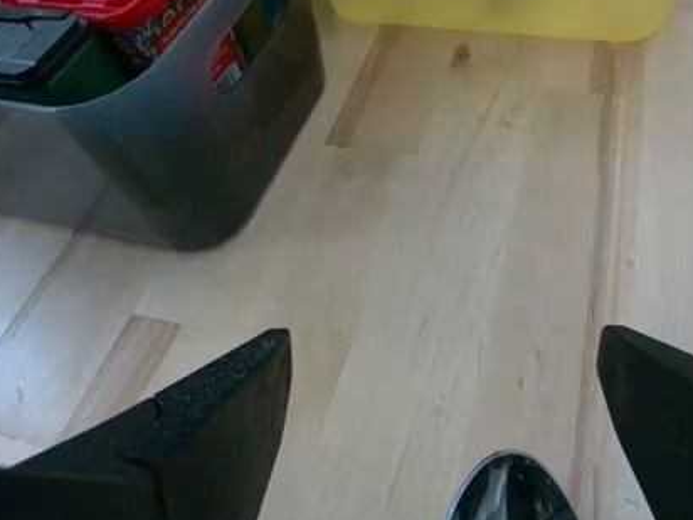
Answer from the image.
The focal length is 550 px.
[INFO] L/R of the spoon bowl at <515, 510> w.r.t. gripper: right
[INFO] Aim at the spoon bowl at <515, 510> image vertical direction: down
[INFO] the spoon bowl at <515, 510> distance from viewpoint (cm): 13
